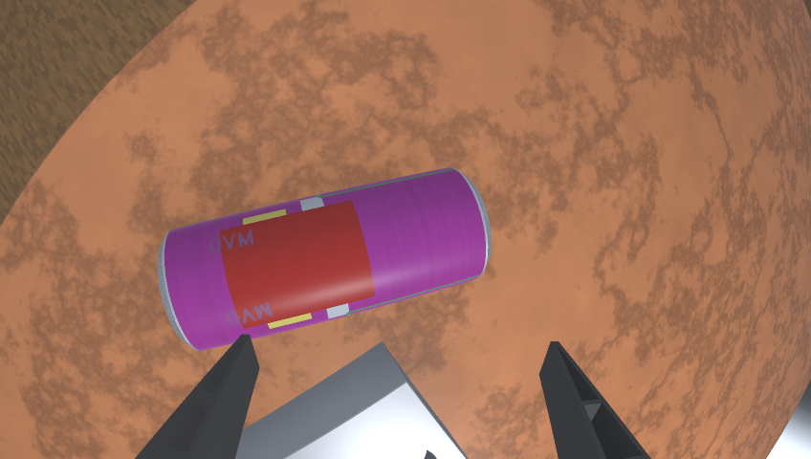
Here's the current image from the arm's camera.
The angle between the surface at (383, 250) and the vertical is 84°.
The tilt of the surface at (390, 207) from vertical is 49°.
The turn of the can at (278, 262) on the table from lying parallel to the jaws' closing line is 12°.
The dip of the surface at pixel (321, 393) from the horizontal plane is 90°.
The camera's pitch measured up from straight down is 18°.
